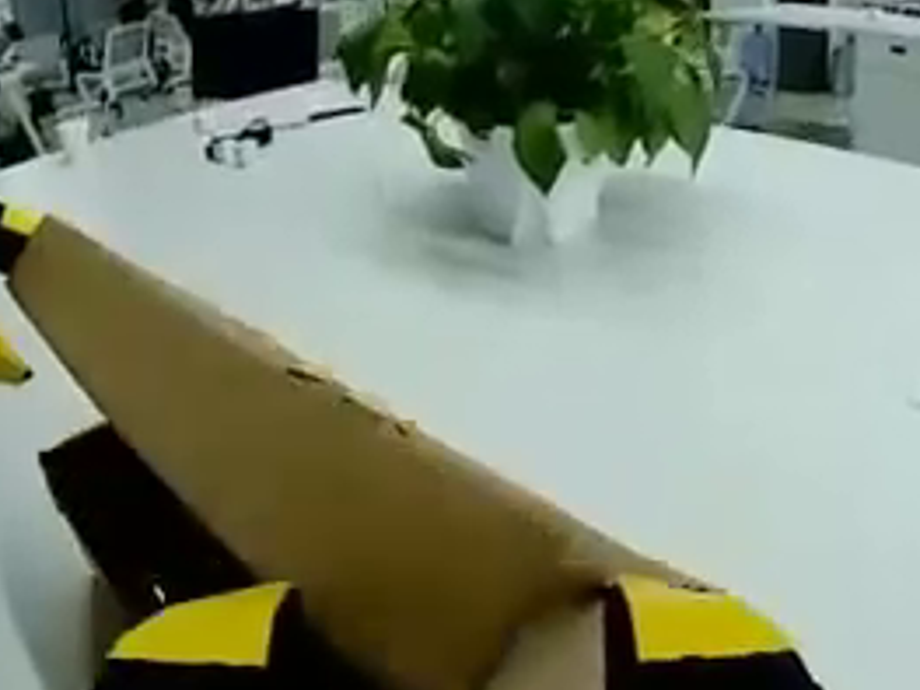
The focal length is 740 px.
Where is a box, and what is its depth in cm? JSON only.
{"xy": [449, 579], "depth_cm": 10.7}
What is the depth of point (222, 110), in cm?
163.7
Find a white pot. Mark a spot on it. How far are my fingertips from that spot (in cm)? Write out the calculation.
Where the fingertips would meet: pixel (508, 570), depth ≈ 12.8 cm
White pot: pixel (519, 211), depth ≈ 73.7 cm
Ahead = object depth - fingertip depth = 73.7 - 12.8 = 60.9 cm
Right of the fingertips ≈ 6.1 cm
Down from the fingertips ≈ -11.2 cm
Distance = sqrt(ahead^2 + right^2 + down^2) = sqrt(60.9^2 + 6.1^2 + (-11.2)^2) = 62.2 cm
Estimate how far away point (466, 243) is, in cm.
77.3
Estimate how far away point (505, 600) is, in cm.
10.2
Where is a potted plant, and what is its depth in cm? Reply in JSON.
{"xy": [550, 71], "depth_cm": 63.5}
